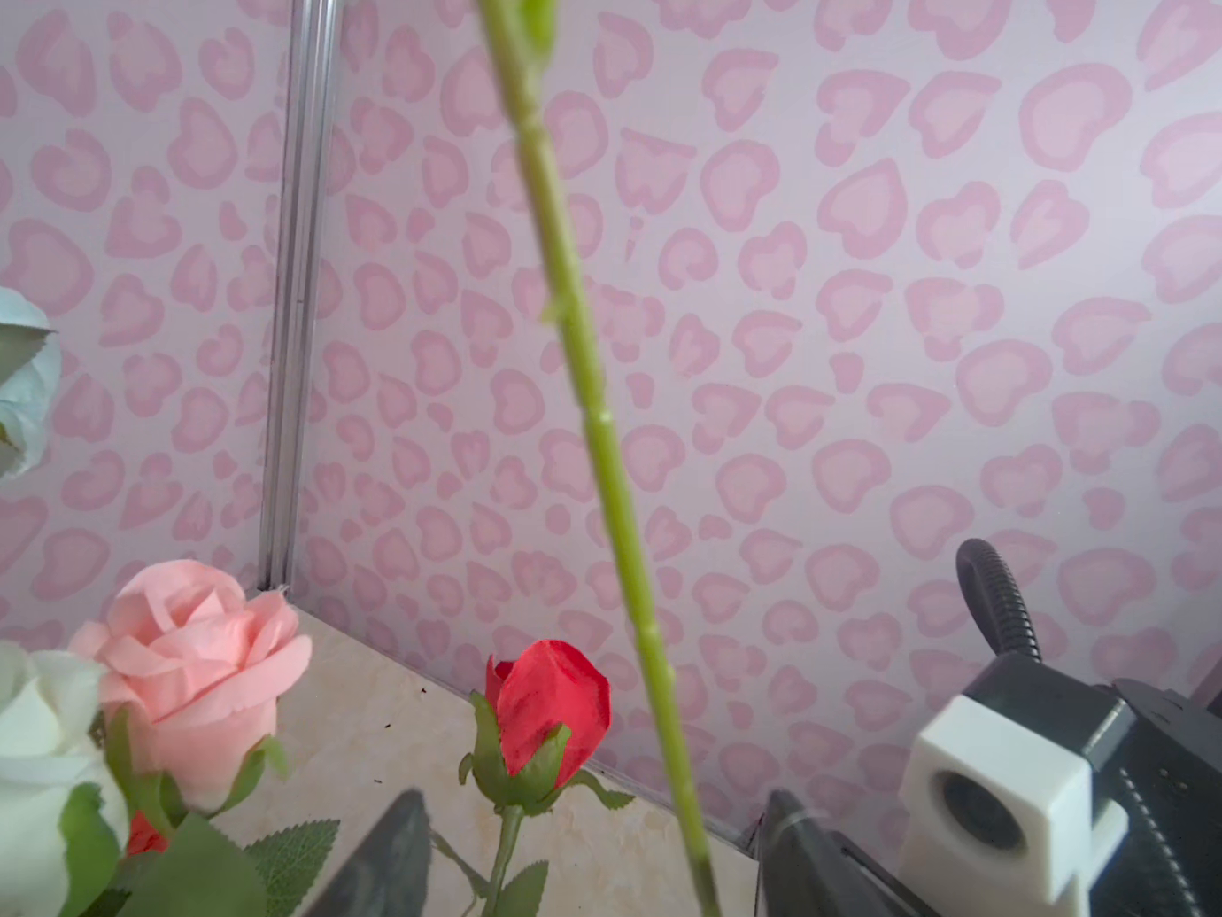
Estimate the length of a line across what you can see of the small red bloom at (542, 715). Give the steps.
Real size ~ 4.6 cm
Opposite edges: (500, 728), (609, 697)
Size in the image = sqrt((609 - 500)**2 + (728 - 697)**2) = 113 px
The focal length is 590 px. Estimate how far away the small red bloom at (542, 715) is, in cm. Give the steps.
Depth = focal length * real size / size in the image = 590 * 4.6 / 113 = 24.0 cm
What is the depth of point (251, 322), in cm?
68.8
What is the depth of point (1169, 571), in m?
0.526
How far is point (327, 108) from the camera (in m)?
0.646
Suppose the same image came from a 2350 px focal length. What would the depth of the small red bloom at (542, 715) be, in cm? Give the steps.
Depth = focal length * real size / size in the image = 2350 * 4.6 / 113 = 95.7 cm
